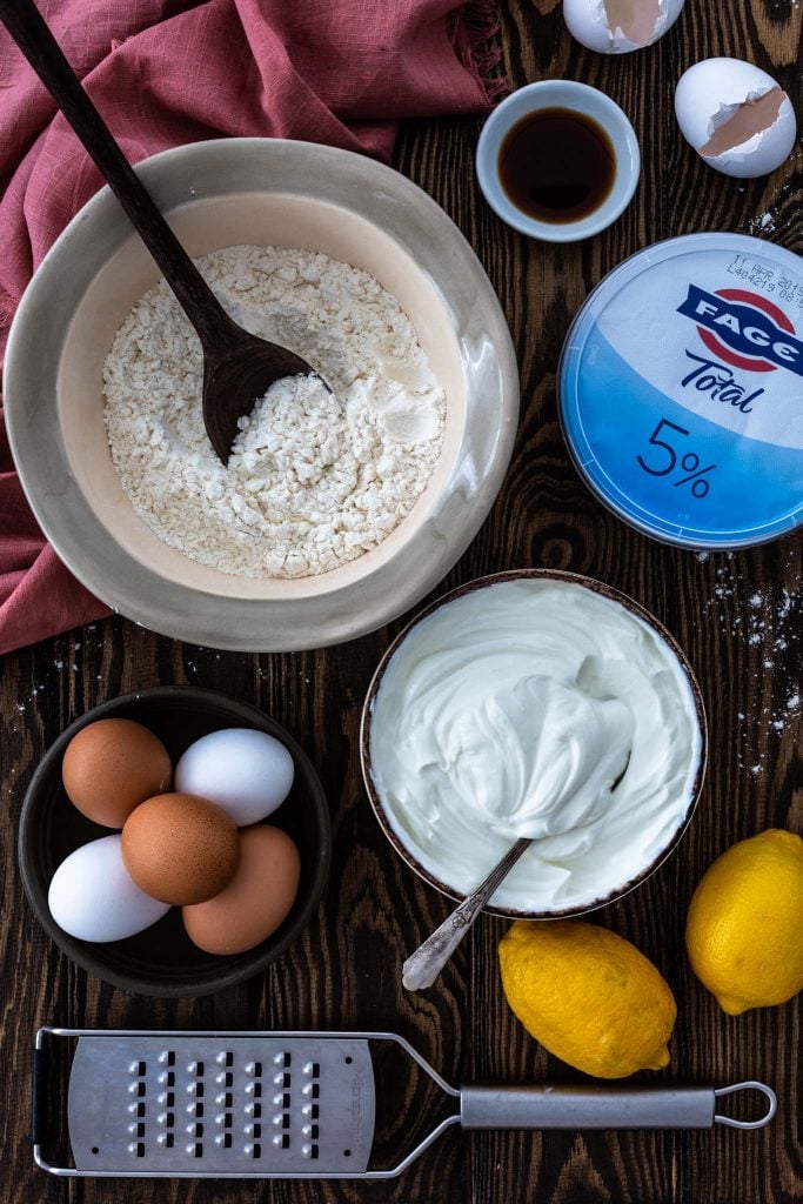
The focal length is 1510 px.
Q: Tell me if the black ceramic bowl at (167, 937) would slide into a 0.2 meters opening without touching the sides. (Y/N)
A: Y
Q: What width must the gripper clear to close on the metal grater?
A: 0.071 meters
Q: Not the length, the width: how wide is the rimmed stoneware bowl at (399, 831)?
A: 0.165 meters
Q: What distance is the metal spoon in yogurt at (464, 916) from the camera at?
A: 0.698 meters
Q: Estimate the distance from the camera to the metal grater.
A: 0.745 meters
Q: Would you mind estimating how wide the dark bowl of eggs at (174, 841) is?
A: 0.148 meters
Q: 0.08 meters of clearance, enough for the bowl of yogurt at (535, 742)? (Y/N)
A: N
